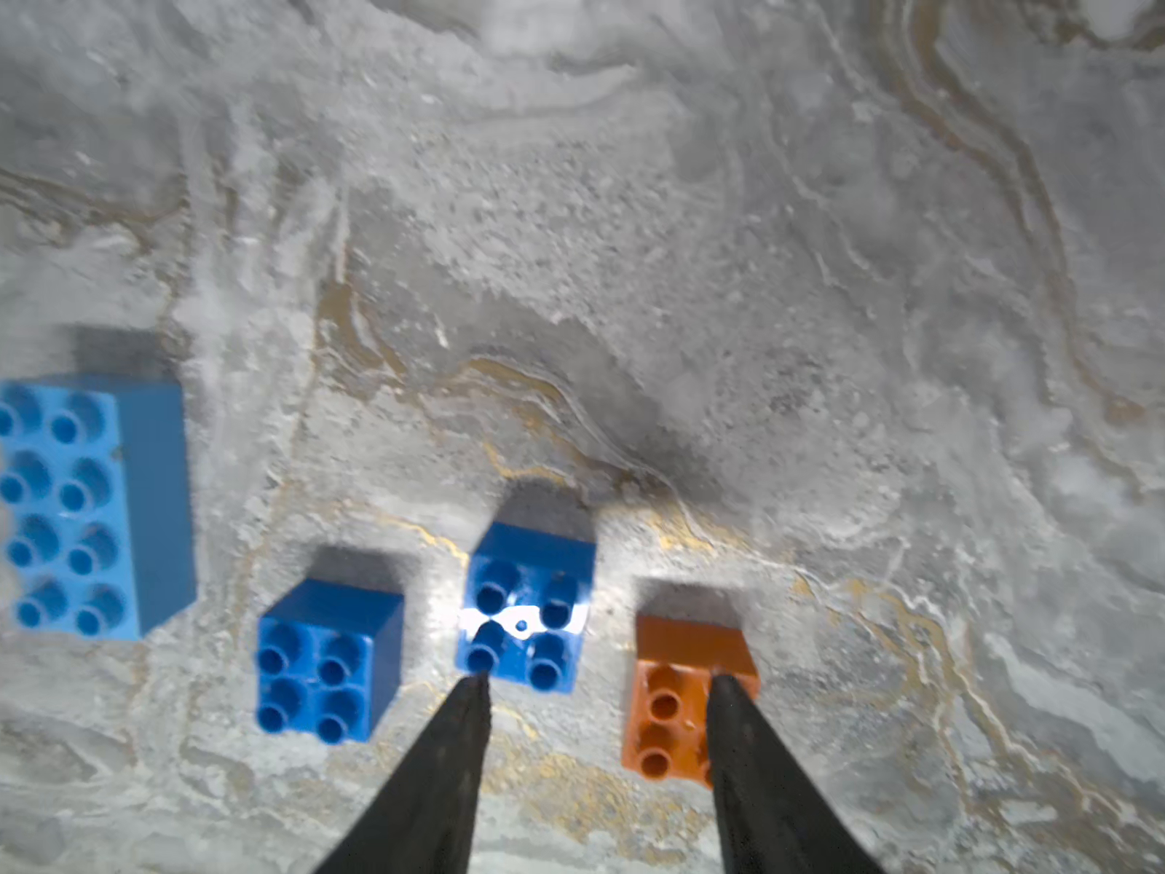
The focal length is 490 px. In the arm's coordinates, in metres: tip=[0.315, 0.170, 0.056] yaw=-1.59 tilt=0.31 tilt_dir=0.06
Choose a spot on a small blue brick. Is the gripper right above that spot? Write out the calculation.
Small blue brick: pixel (332, 629)
Where the gripper would land: (608, 588)
Offset right in the picture ≈ -0.073 m
Offset up in the picture ≈ -0.004 m
Picture right, in the arm's axes = (cos(yaw), sin(yaw)) = (cos(-1.59), sin(-1.59)) = (-0.019, -1.000)
Picture up, in the arm's axes = (-sin(yaw), cos(yaw)) = (1.000, -0.019)
Move = offset right · picture right + offset up · picture up = -0.073 · (-0.019, -1.000) + (-0.004) · (1.000, -0.019) = (-0.003, 0.073) m
Target = tip + move = (0.315, 0.170) + (-0.003, 0.073) = (0.312, 0.243) m
Distance to move = √((-0.003)² + 0.073²) = 0.073 m
Lined up (within 0.02 m)? 0.073 ≥ 0.02, so no
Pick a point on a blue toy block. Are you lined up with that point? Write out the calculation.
Blue toy block: pixel (531, 569)
Where the gripper would land: (608, 588)
Offset right in the picture ≈ -0.019 m
Offset up in the picture ≈ 0.014 m
Picture right, in the arm's axes = (cos(yaw), sin(yaw)) = (cos(-1.59), sin(-1.59)) = (-0.019, -1.000)
Picture up, in the arm's axes = (-sin(yaw), cos(yaw)) = (1.000, -0.019)
Move = offset right · picture right + offset up · picture up = -0.019 · (-0.019, -1.000) + 0.014 · (1.000, -0.019) = (0.014, 0.019) m
Target = tip + move = (0.315, 0.170) + (0.014, 0.019) = (0.329, 0.189) m
Distance to move = √(0.014² + 0.019²) = 0.024 m
Lined up (within 0.02 m)? 0.024 ≥ 0.02, so no
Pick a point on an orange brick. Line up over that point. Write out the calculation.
Orange brick: pixel (681, 650)
Where the gripper would land: (608, 588)
Offset right in the picture ≈ 0.019 m
Offset up in the picture ≈ -0.010 m
Picture right, in the arm's axes = (cos(yaw), sin(yaw)) = (cos(-1.59), sin(-1.59)) = (-0.019, -1.000)
Picture up, in the arm's axes = (-sin(yaw), cos(yaw)) = (1.000, -0.019)
Move = offset right · picture right + offset up · picture up = 0.019 · (-0.019, -1.000) + (-0.010) · (1.000, -0.019) = (-0.010, -0.019) m
Target = tip + move = (0.315, 0.170) + (-0.010, -0.019) = (0.305, 0.151) m
Distance to move = √((-0.010)² + (-0.019)²) = 0.021 m
Lined up already (within 0.02 m)? 0.021 ≥ 0.02, so no
